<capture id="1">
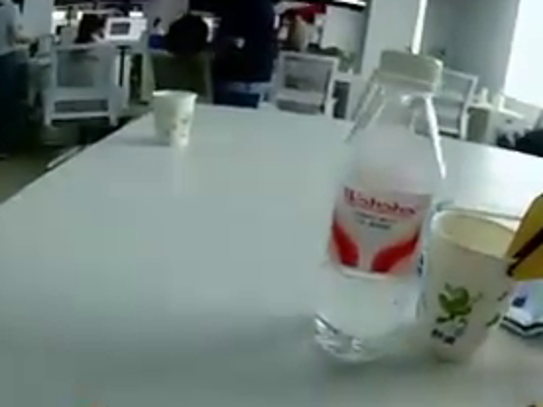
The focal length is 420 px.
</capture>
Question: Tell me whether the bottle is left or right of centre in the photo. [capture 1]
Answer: right

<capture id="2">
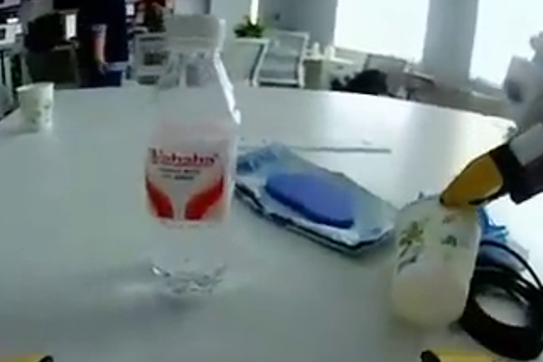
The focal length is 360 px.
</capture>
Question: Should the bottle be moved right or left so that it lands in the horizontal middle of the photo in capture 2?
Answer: right

